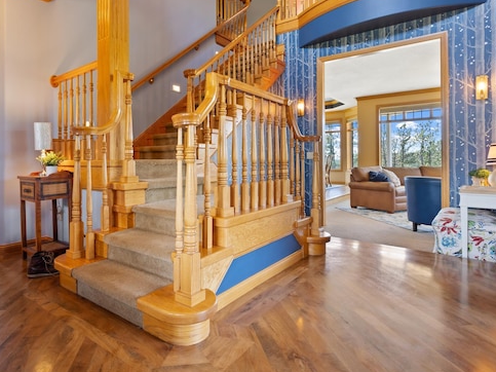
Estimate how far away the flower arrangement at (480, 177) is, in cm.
335.8
